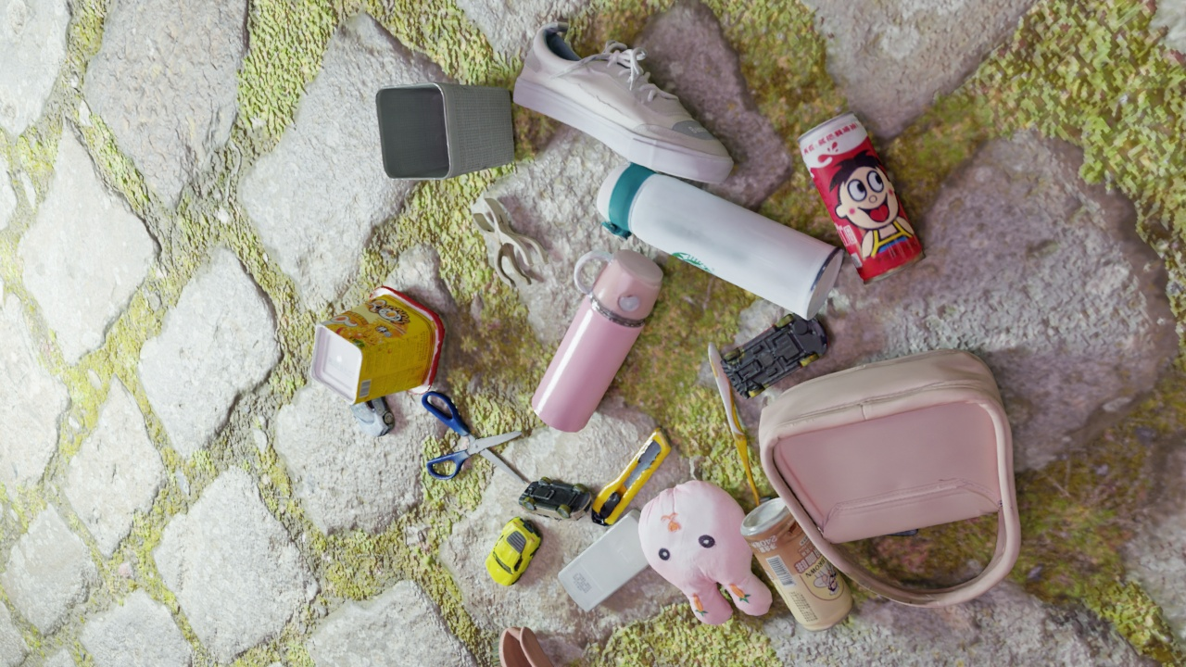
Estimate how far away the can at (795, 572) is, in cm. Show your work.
Edge pixels: (758, 505), (836, 624)
Physical size across the line of sight ≈ 13.3 cm
Apparent size = sqrt((836 - 758)^2 + (624 - 505)^2) = 142 px
Focal length ≈ 850 px
Depth = focal length * physical size / apparent size = 850 * 13.3 / 142 = 79.6 cm
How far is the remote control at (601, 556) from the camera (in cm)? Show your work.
Edge pixels: (558, 578), (640, 512)
Physical size across the line of sight ≈ 11.8 cm
Apparent size = sqrt((640 - 558)^2 + (578 - 512)^2) = 105 px
Depth = focal length * physical size / apparent size = 850 * 11.8 / 105 = 95.5 cm
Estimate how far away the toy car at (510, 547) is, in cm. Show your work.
Edge pixels: (531, 521), (495, 581)
Physical size across the line of sight ≈ 8.5 cm
Apparent size = sqrt((531 - 495)^2 + (581 - 521)^2) = 70 px
Depth = focal length * physical size / apparent size = 850 * 8.5 / 70 = 103.2 cm
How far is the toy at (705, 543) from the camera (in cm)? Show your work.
Edge pixels: (676, 485), (722, 624)
Physical size across the line of sight ≈ 14.9 cm
Apparent size = sqrt((722 - 676)^2 + (624 - 485)^2) = 146 px
Depth = focal length * physical size / apparent size = 850 * 14.9 / 146 = 86.7 cm
